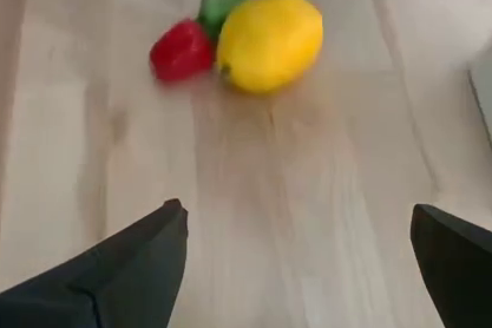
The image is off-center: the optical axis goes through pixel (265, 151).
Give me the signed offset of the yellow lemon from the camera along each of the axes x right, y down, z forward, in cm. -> (0.2, -6.1, 19.8)
